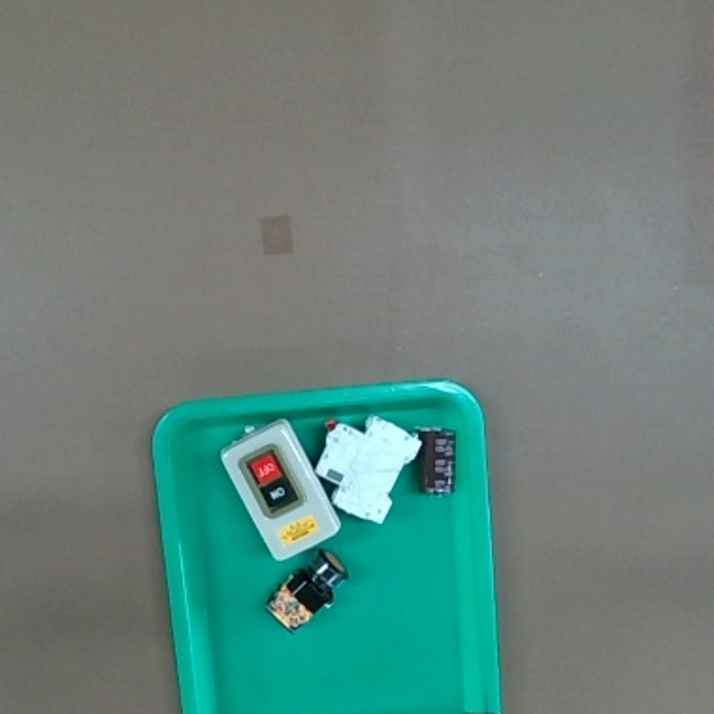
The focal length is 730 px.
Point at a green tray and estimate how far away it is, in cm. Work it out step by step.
Position in the image: (351, 699)
Edges: (169, 600), (492, 573)
Apparent size = √((492 − 169)² + (600 − 573)²) = 324 px
Physical size ≈ 26.6 cm
Depth = focal length × physical size / apparent size = 730 × 26.6 / 324 = 59.9 cm
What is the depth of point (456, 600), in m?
0.621
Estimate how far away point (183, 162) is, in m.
0.584
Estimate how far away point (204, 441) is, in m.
0.604
